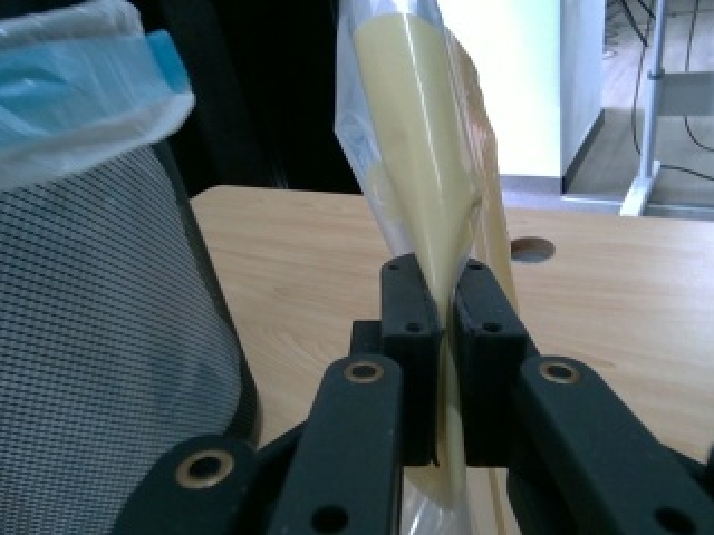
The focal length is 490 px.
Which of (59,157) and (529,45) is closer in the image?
(59,157)

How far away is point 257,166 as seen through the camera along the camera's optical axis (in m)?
1.727

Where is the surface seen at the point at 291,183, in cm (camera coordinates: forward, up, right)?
(180.3, 30.7, -23.7)

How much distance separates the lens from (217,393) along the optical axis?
1.059ft

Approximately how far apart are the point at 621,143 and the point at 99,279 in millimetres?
2249

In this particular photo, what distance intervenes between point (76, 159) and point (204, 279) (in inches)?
5.47

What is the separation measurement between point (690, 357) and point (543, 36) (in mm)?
1502

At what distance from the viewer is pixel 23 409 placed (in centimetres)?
21.1

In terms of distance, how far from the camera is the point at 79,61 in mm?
184

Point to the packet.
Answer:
(416, 157)

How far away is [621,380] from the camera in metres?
0.309

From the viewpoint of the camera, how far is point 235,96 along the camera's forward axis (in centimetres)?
159.7

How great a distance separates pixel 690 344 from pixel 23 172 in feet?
1.251

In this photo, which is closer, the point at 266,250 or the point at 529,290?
the point at 529,290

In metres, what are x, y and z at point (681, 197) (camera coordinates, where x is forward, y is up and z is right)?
(1.574, 0.240, 1.109)

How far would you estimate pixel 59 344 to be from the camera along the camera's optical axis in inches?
8.49

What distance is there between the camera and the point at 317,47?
146.5 centimetres

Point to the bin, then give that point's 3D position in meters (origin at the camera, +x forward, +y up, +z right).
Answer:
(61, 324), at (0.214, -0.024, -0.125)

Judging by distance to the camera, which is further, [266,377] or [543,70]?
[543,70]
